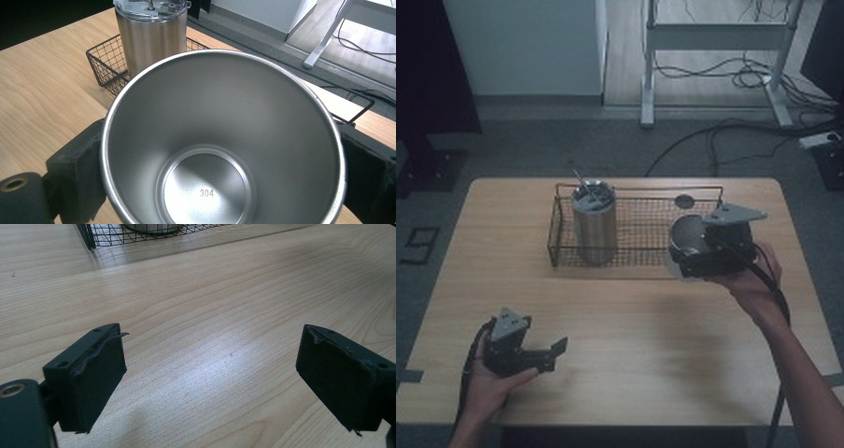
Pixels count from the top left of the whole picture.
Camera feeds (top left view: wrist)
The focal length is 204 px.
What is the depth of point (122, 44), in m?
0.264
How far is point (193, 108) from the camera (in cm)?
10.1
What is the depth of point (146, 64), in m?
0.269
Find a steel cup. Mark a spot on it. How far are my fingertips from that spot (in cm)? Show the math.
Where the fingertips would meet: pixel (213, 123), depth ≈ 11.2 cm
Steel cup: pixel (224, 140), depth ≈ 11.5 cm
Ahead = object depth - fingertip depth = 11.5 - 11.2 = 0.3 cm
Right of the fingertips ≈ 0.6 cm
Down from the fingertips ≈ 1.0 cm
Straight-line distance = √(ahead² + right² + down²) = √(0.3² + 0.6² + 1.0²) = 1.2 cm
